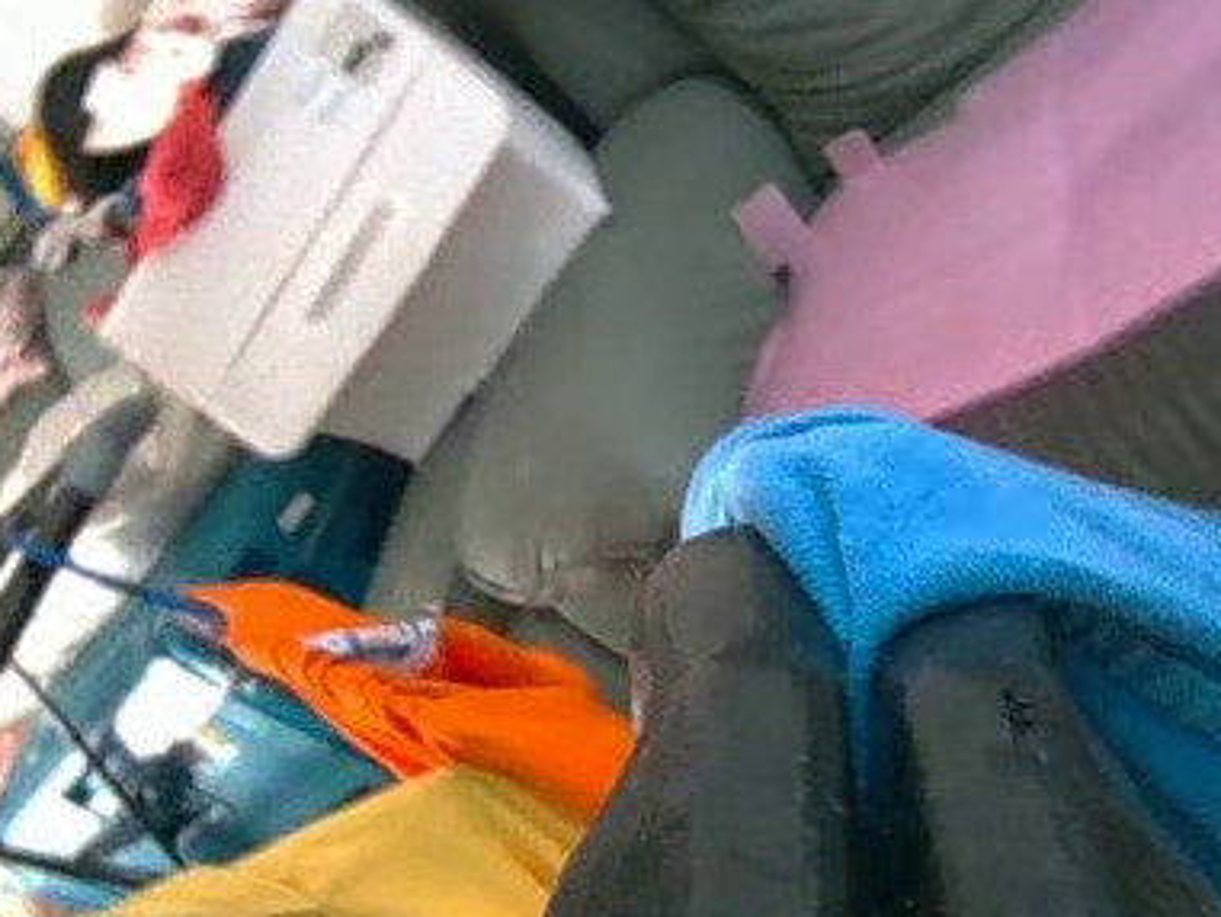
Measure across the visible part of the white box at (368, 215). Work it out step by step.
True size ≈ 35.1 cm
Opposite edges: (220, 422), (479, 63)
Size in the image = √((479 - 220)² + (422 - 63)²) = 443 px
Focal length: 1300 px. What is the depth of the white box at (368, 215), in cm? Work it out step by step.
Distance from the camera = focal length · true size / size in the image = 1300 · 35.1 / 443 = 103.0 cm
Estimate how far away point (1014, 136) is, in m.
0.908
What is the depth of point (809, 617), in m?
0.084
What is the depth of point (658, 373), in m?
0.938
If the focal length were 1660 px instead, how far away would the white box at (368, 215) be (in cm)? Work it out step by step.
Distance from the camera = focal length · true size / size in the image = 1660 · 35.1 / 443 = 131.5 cm
